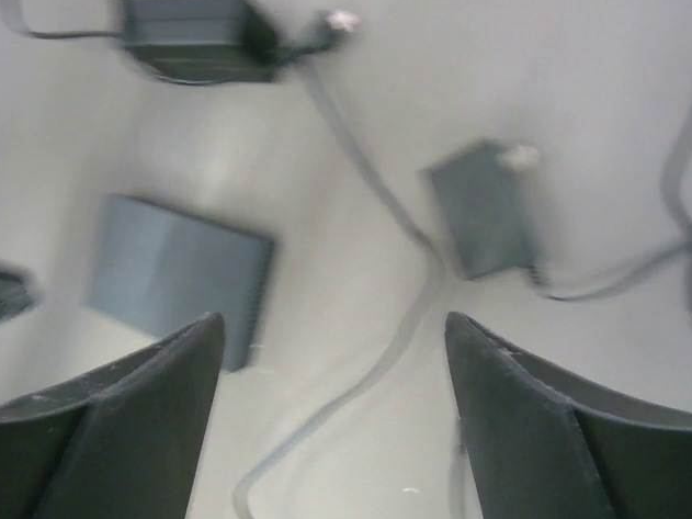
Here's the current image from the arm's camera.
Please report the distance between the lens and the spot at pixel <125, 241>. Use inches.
13.8 in
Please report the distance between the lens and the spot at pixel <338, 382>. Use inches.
12.1 in
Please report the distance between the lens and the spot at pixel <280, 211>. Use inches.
12.8 in
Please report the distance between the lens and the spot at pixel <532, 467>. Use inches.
3.2 in
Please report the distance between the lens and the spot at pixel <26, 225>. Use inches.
17.0 in
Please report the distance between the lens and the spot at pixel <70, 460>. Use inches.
2.5 in
